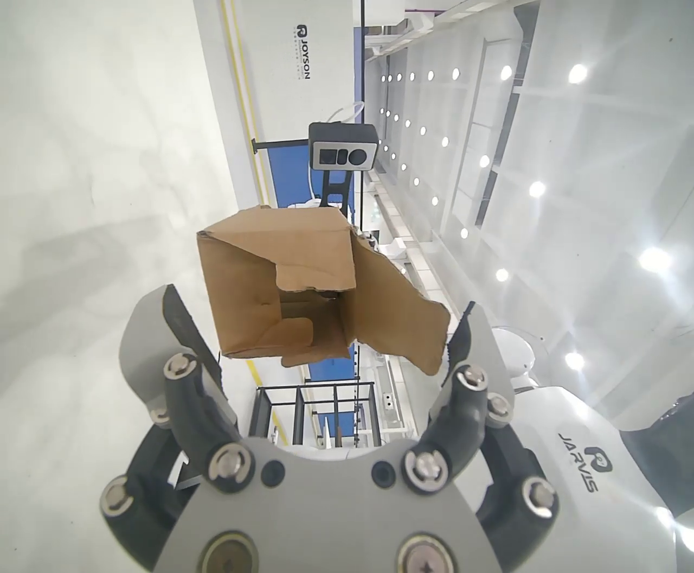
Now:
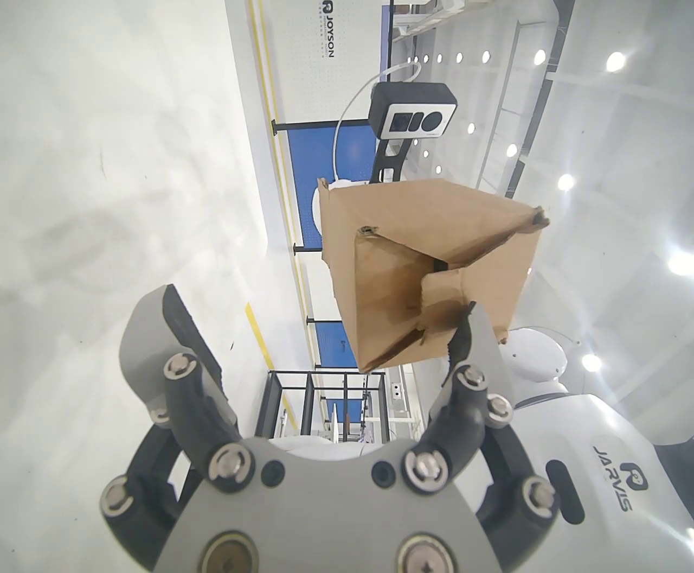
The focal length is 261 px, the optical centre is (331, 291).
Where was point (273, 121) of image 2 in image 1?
[253, 140]
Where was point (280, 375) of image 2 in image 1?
[268, 391]
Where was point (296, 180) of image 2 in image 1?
[277, 195]
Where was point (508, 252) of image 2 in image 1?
moved
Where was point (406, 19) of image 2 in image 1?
[378, 39]
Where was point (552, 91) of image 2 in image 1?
[519, 103]
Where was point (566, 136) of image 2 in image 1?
[534, 146]
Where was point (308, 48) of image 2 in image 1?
[285, 70]
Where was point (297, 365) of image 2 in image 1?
[287, 381]
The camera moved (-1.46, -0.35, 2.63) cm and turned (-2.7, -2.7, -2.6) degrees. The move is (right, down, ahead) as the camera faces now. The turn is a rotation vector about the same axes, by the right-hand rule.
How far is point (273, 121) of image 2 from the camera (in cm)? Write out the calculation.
Same point in image 1: (253, 140)
Lens distortion: small
With the camera's turn undone = (253, 140) rotated by (2.7, 2.7, 2.6) degrees = (271, 122)
Shift in x = 271 - 273 = -2 px, too small to triangulate
Depth ~ 265.1 cm
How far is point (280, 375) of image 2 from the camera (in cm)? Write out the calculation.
Same point in image 1: (268, 391)
Lens distortion: small
With the camera's turn undone = (268, 391) rotated by (2.7, 2.7, 2.6) degrees = (278, 374)
Shift in x = 278 - 280 = -2 px, too small to triangulate
Depth ~ 266.1 cm
